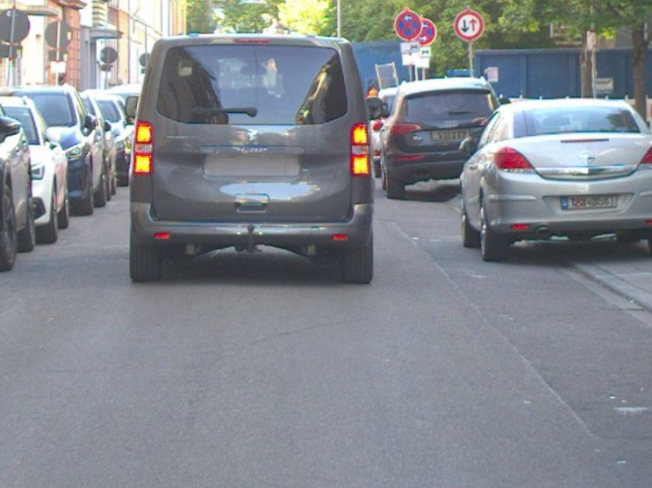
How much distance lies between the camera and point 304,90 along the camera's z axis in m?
21.9

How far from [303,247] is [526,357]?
5.14 metres

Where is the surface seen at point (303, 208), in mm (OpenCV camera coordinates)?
(-165, -259, 21881)

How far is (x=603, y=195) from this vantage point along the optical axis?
2562 cm

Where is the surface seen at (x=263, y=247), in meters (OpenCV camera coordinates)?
(-0.45, 0.02, 21.77)

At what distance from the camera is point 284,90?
71.7ft

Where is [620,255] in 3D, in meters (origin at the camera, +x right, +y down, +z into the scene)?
(2.67, 0.10, 27.21)

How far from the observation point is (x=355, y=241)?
70.5 ft

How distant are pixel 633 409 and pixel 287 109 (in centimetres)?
793

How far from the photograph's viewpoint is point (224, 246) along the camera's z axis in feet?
71.3

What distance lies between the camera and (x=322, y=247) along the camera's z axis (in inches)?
858

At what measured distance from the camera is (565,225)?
25.7m

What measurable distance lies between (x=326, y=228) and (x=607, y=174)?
14.2 ft

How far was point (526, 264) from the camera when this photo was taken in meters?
26.1

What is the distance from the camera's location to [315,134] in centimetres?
2186
